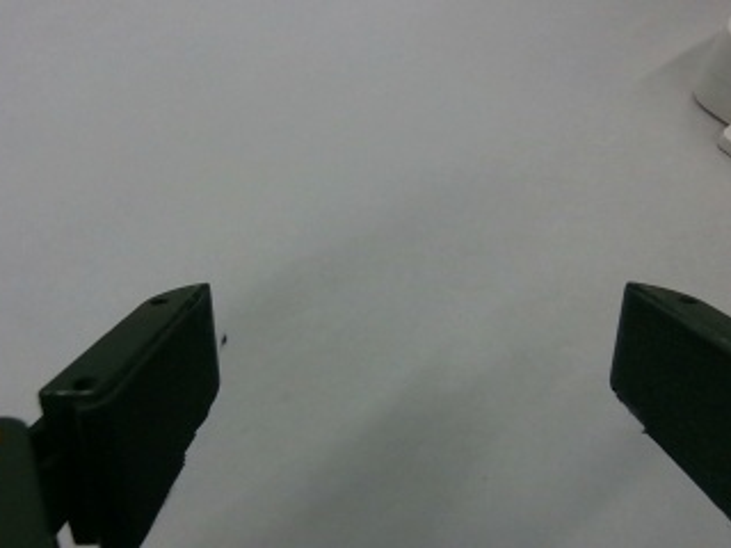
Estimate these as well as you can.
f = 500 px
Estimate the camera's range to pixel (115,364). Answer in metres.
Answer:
It's about 0.068 metres away.
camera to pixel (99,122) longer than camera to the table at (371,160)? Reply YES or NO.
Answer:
YES
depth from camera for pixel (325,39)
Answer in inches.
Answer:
Approximately 9.1 inches.
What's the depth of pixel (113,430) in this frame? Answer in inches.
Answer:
Looks like 2.5 inches.
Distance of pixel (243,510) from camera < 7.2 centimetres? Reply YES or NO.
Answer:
NO
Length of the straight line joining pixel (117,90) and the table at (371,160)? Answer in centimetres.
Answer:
approx 13.4 centimetres
